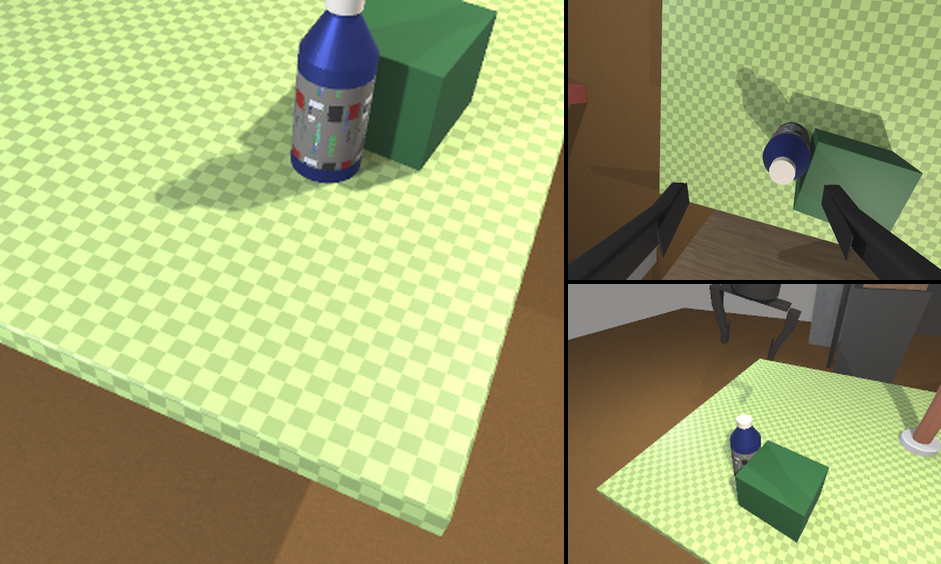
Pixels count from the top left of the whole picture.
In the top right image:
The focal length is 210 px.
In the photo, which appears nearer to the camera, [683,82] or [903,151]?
[903,151]

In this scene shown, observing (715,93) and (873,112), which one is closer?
(873,112)

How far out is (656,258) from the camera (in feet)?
5.341

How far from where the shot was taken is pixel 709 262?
0.698 meters

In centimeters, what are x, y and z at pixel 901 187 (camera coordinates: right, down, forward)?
(19.3, 6.2, 27.1)

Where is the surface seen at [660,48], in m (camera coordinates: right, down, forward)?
(-0.552, -0.534, 1.210)

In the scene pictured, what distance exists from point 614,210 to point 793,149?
1.862 m

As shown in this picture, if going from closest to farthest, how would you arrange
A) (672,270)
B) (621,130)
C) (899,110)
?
(899,110)
(672,270)
(621,130)

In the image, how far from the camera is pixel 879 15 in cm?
31.3

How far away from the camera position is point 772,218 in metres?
0.440

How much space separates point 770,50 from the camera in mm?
361

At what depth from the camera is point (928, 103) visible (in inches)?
12.80

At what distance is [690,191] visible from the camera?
0.474m

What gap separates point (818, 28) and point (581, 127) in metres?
1.788

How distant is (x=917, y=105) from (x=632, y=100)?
4.821 ft

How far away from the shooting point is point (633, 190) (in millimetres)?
1524

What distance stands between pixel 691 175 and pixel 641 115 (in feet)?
3.599
